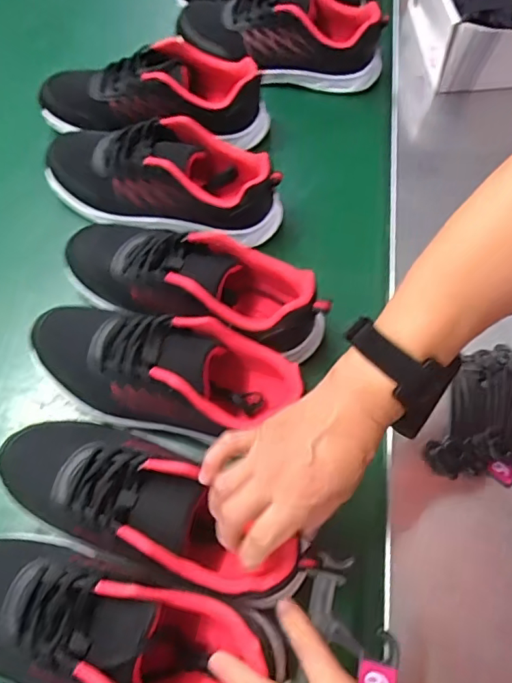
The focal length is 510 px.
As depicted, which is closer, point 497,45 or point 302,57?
point 497,45

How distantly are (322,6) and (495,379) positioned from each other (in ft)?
1.706

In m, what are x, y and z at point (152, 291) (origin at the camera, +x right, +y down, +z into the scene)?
(-0.093, -0.045, 0.462)

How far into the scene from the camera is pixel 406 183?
572 mm

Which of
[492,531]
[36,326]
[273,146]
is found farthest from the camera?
[273,146]

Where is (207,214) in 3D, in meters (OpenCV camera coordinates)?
(-0.051, -0.133, 0.537)

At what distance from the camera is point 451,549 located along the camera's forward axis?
43.1 cm

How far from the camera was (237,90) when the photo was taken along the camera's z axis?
579 millimetres

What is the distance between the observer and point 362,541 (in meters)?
0.433

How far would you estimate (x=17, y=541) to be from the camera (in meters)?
0.414

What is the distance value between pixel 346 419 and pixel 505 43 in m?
0.505

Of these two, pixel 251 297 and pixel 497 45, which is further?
pixel 497 45

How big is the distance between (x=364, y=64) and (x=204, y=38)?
21.1cm

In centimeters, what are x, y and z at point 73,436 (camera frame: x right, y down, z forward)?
(-15.6, 8.1, 44.0)

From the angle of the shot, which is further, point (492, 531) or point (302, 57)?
point (302, 57)

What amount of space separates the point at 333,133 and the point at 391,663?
599 mm

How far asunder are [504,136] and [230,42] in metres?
0.381

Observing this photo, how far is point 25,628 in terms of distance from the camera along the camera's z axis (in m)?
0.358

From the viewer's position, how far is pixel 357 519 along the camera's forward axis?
0.440 metres

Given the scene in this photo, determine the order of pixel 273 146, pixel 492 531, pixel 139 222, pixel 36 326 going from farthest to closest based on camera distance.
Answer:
pixel 273 146 → pixel 139 222 → pixel 36 326 → pixel 492 531

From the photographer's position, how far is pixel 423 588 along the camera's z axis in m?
0.420

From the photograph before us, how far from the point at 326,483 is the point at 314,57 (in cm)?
56.0

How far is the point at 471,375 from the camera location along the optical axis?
1.547 feet
